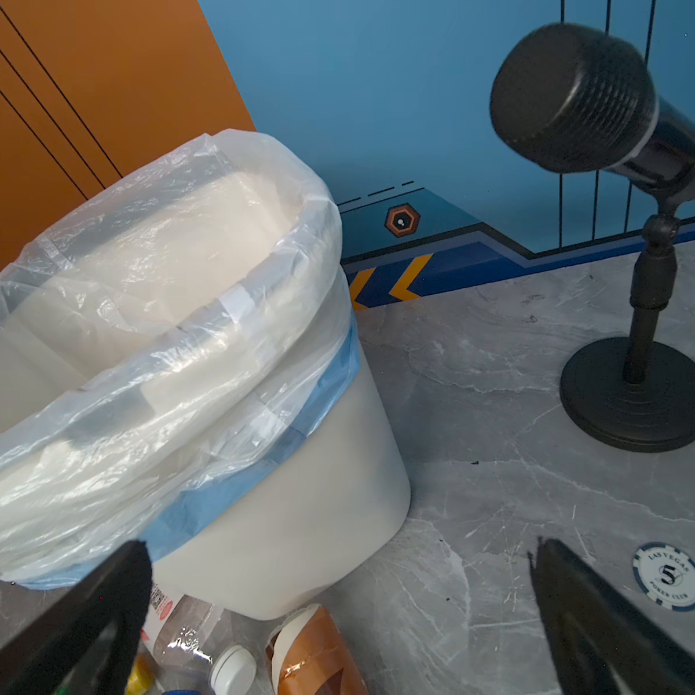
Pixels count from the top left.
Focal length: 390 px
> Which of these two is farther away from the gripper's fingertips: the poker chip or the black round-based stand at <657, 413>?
the black round-based stand
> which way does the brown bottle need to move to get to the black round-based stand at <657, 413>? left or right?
right
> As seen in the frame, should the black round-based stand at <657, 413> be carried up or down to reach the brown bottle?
down
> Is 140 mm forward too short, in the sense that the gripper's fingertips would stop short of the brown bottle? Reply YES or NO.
NO
